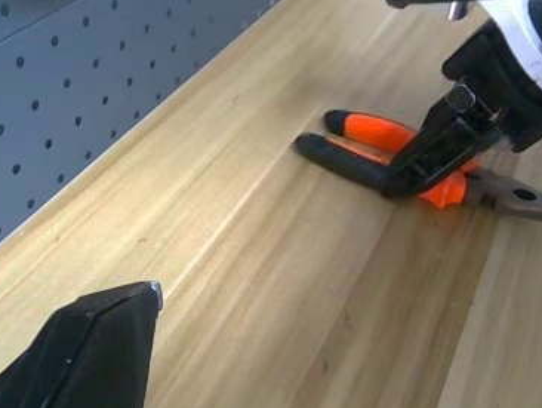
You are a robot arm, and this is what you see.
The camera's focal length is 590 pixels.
Relative to the camera, point (285,12) is deeper than point (83,89) by 17 centimetres.
The actual distance between point (285,12) and point (132,371) is close to 50 centimetres.
The photo places point (132,371) at a depth of 9 centimetres.
The depth of point (28,221) is 36 centimetres.
Point (382,346) and point (172,183) sit about 17 centimetres from each other.
Of the two, point (382,346) and point (89,245), the farther is point (89,245).
From the lens, point (172,183) is about 37 centimetres away.
